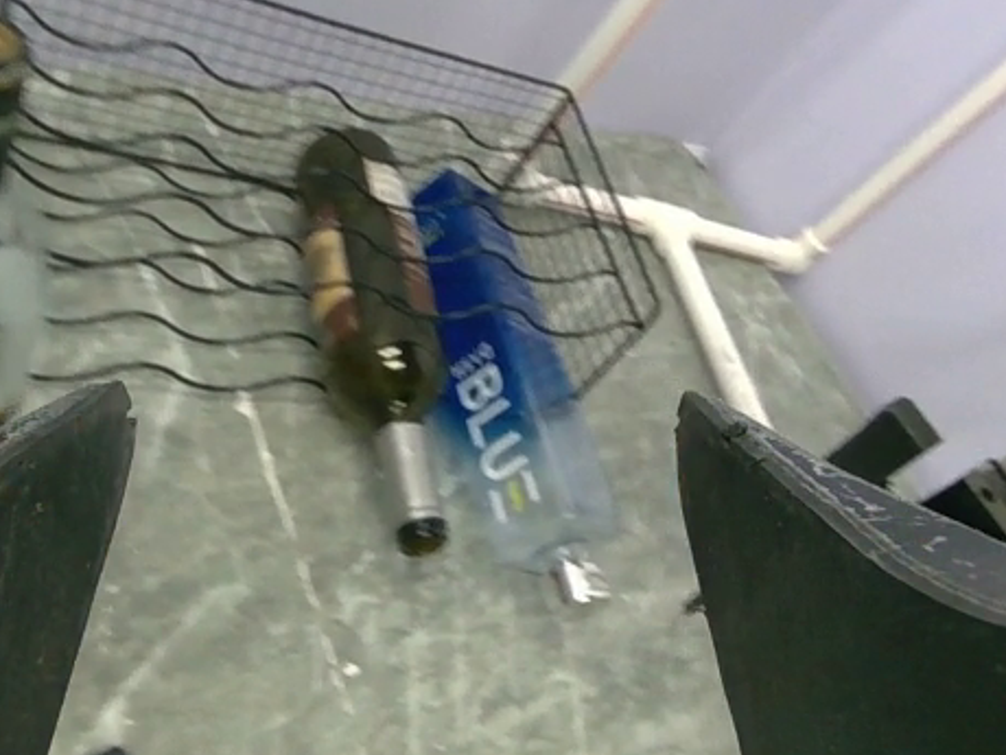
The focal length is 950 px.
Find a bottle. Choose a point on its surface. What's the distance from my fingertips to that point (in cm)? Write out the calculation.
Where the fingertips would meet: pixel (400, 410), depth ≈ 14.9 cm
Bottle: pixel (368, 272), depth ≈ 56.5 cm
Ahead = object depth − fingertip depth = 56.5 − 14.9 = 41.6 cm
Right of the fingertips ≈ -3.6 cm
Down from the fingertips ≈ -3.3 cm
Straight-line distance = √(ahead² + right² + down²) = √(41.6² + (-3.6)² + (-3.3)²) = 41.9 cm
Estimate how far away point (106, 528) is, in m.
0.14
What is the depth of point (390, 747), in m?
0.47
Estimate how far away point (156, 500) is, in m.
0.50
